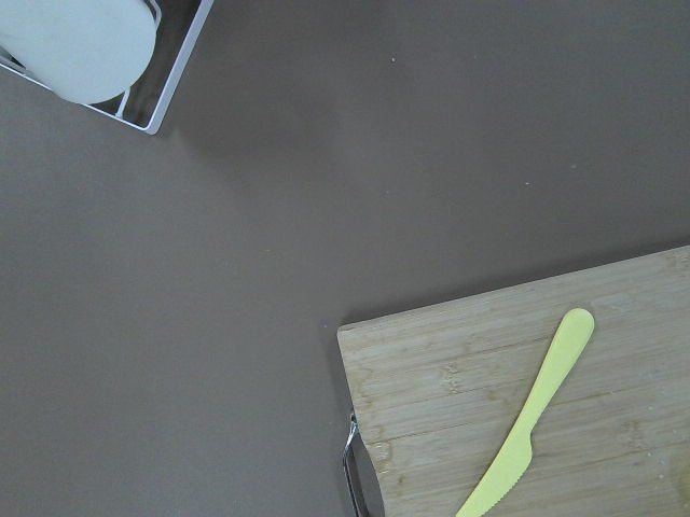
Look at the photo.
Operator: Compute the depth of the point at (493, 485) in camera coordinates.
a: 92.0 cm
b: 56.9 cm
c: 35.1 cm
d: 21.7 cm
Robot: c: 35.1 cm
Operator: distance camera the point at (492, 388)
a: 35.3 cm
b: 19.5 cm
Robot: a: 35.3 cm
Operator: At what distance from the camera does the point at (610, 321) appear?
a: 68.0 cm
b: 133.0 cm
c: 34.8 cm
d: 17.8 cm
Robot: c: 34.8 cm
